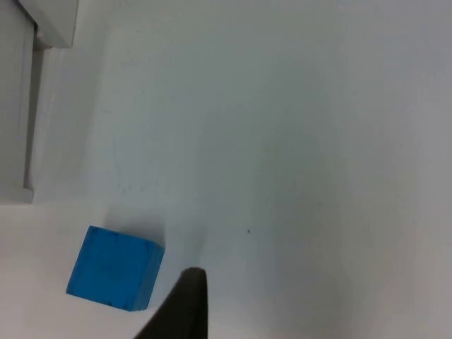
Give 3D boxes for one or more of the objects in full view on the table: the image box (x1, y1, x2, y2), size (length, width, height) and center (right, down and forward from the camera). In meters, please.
- blue cube: [66, 226, 165, 311]; [0.050, 0.048, 0.048]; [-0.078, 0.075, 0.319] m

